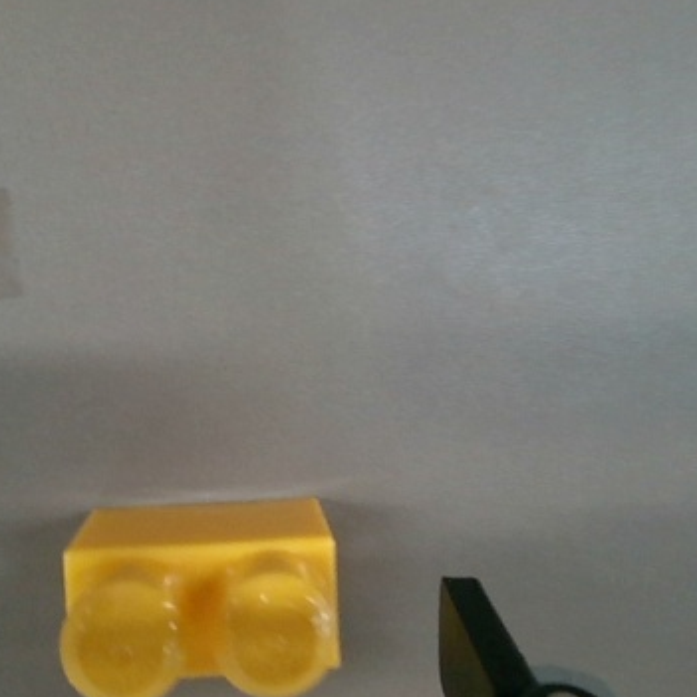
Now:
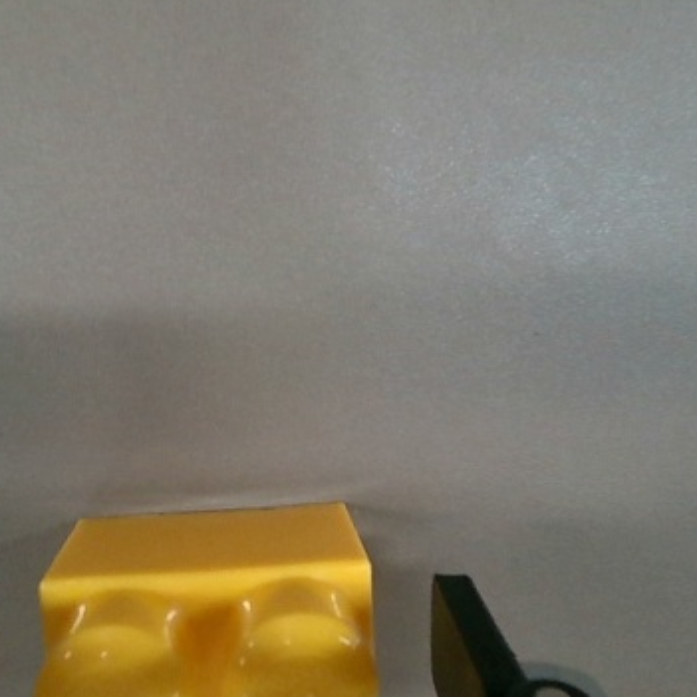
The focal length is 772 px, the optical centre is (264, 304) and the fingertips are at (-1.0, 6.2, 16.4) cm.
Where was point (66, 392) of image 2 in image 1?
[83, 401]
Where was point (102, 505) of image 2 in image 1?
[113, 497]
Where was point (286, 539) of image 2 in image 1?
[266, 522]
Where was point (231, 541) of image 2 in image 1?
[220, 524]
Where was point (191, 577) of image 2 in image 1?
[187, 550]
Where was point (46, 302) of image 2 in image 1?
[68, 326]
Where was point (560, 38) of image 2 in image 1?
[499, 110]
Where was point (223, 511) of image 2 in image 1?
[215, 503]
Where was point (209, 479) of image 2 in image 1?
[203, 477]
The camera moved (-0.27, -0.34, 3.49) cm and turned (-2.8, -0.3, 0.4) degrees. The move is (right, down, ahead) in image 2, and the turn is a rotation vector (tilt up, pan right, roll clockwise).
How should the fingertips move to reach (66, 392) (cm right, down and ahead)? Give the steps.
In image 1: (83, 401)
Lens distortion: small
With the camera's turn undone = (83, 401) rotated by (2.8, 0.3, -0.4) degrees = (89, 364)
Shift in y = 364 - 392 = -28 px
Pixels from centre = 364 - 304 = 60 px
Depth = (focal length · move down - pixels from centre · move ahead) / shift = (772 · (-0.34) - 60 · 3.49) / (-28) = (-262.48 - 209.4) / (-28) = -471.88 / (-28) = 16.9 cm
Right of the camera = (x - centre x) · depth / focal length = (66 - 264) · 16.9 / 772 = -4.3 cm
Down from the camera = (y - centre y) · depth / focal length = (392 - 304) · 16.9 / 772 = 1.9 cm
From the fingertips = (right, down, depth) - fingertips = (-4.3, 1.9, 16.9) - (-1.0, 6.2, 16.4) = (-3.3, -4.3, 0.5) cm
Is that point where the fingertips would close? no
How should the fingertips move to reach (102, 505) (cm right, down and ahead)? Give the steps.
In image 1: (113, 497)
Lens distortion: small
With the camera's turn undone = (113, 497) rotated by (2.8, 0.3, -0.4) degrees = (120, 458)
Shift in y = 458 - 505 = -47 px
Pixels from centre = 458 - 304 = 154 px
Depth = (focal length · move down - pixels from centre · move ahead) / shift = (772 · (-0.34) - 154 · 3.49) / (-47) = (-262.48 - 537.46) / (-47) = -799.94 / (-47) = 17.0 cm
Right of the camera = (x - centre x) · depth / focal length = (102 - 264) · 17.0 / 772 = -3.6 cm
Down from the camera = (y - centre y) · depth / focal length = (505 - 304) · 17.0 / 772 = 4.4 cm
From the fingertips = (right, down, depth) - fingertips = (-3.6, 4.4, 17.0) - (-1.0, 6.2, 16.4) = (-2.6, -1.8, 0.6) cm
Is that point where the fingertips would close? maybe
